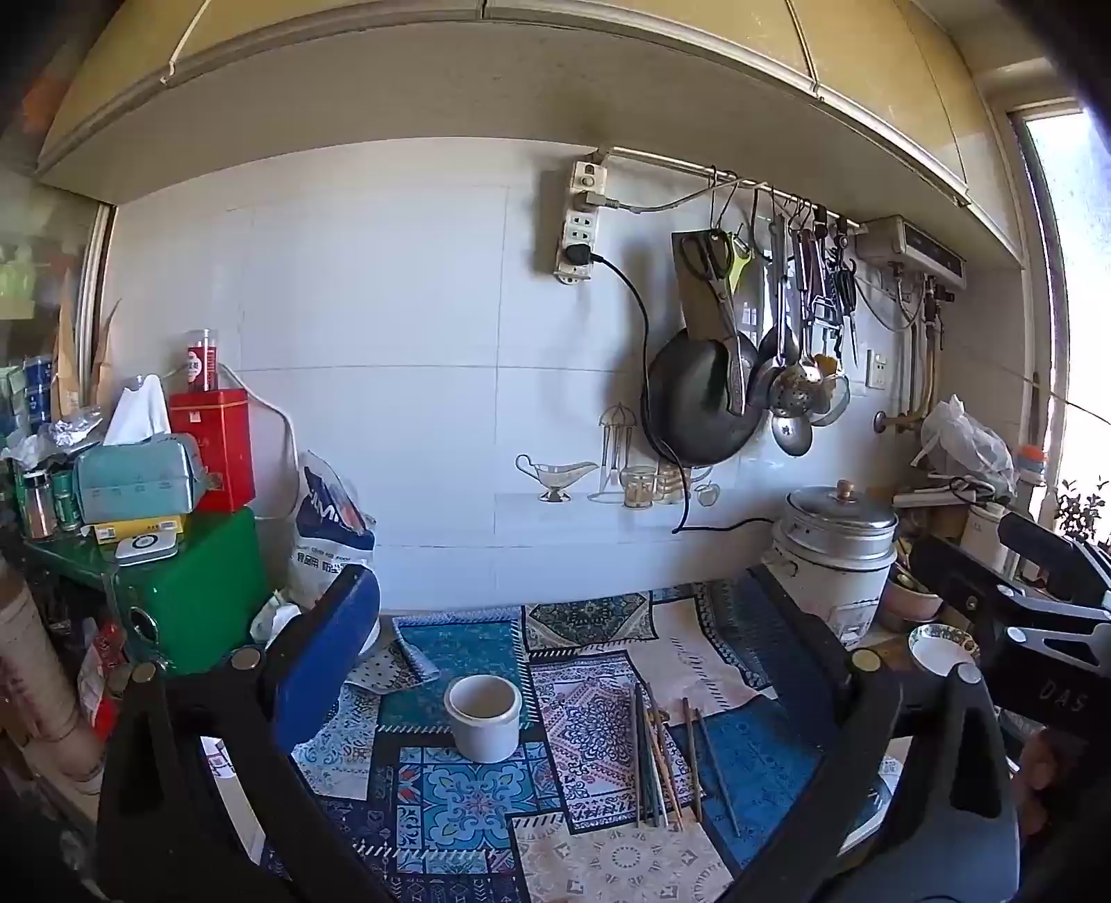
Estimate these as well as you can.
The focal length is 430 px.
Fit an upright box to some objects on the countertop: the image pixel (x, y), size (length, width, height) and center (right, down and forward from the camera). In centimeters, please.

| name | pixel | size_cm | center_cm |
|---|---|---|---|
| white ceramic cup | [483, 710] | [9.2, 7.8, 9.5] | [-9.0, 34.3, 45.2] |

